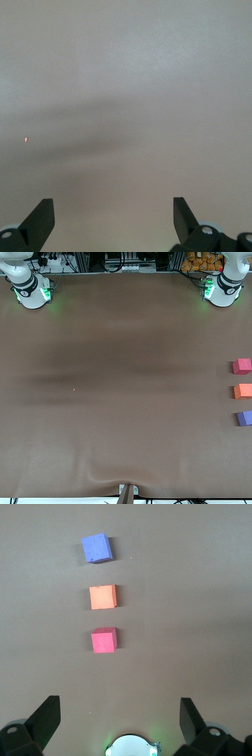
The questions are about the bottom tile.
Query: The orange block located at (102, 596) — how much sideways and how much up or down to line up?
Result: Correction is 7.1 centimeters left and 12.2 centimeters up.
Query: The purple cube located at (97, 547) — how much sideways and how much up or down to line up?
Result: Correction is 8.0 centimeters left and 24.2 centimeters up.
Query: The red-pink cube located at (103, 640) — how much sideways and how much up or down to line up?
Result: Correction is 7.3 centimeters left and 0.2 centimeters up.
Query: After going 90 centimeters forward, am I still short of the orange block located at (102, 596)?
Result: no
